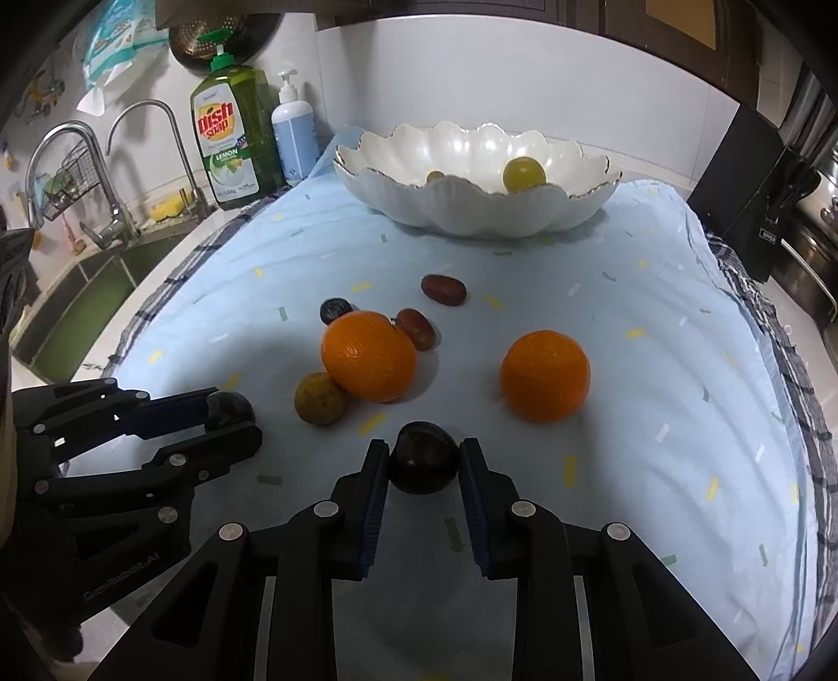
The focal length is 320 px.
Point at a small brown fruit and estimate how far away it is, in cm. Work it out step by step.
Pixel: (411, 320)
Edge pixels: (400, 310), (433, 346)
Apparent span = sqrt((433 - 400)^2 + (346 - 310)^2) = 49 px
Actual span: about 2.9 cm
Distance = focal length * actual span / apparent span = 320 * 2.9 / 49 = 18.9 cm
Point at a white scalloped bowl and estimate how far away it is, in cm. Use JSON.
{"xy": [455, 150], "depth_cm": 36.6}
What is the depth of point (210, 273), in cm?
25.5
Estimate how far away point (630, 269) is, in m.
0.233
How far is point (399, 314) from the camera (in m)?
0.192
